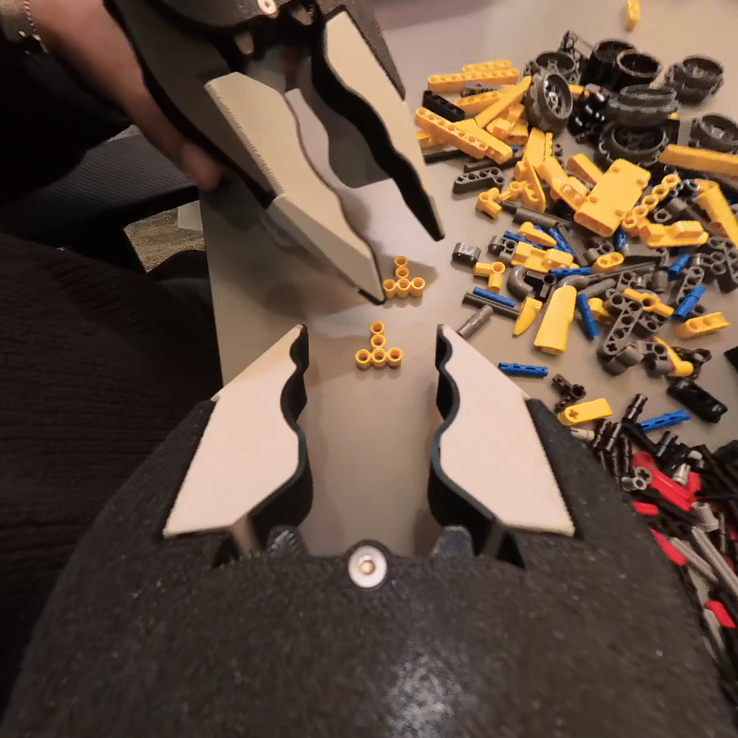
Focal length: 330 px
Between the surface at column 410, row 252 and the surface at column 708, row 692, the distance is 19 cm.
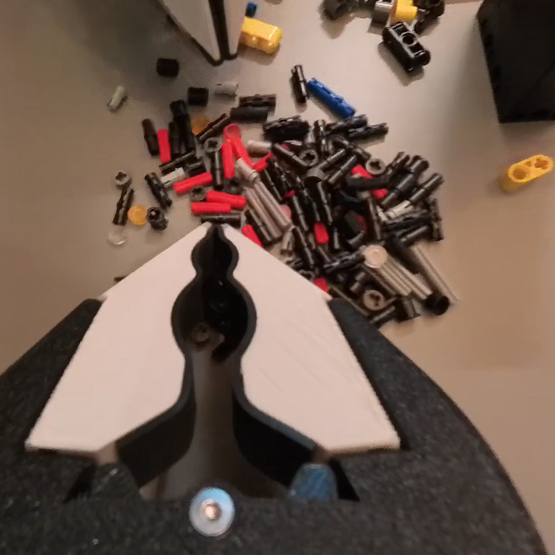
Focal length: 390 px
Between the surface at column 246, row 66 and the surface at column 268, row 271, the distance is 11 cm.
